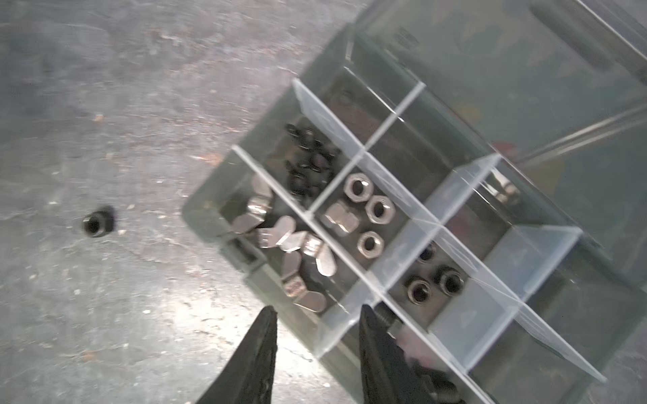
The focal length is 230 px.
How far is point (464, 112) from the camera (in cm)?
22.1
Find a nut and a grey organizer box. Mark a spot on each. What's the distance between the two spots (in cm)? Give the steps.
Nut: at (358, 188), depth ≈ 21.5 cm
Grey organizer box: at (472, 316), depth ≈ 17.8 cm
Gap across the image ≈ 12.6 cm
Depth gap = 21.5 − 17.8 = 3.7 cm
Distance = √(gap across the image² + depth gap²) = √(12.6² + 3.7²) = 13.1 cm
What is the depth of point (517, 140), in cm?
21.8
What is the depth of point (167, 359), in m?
0.213
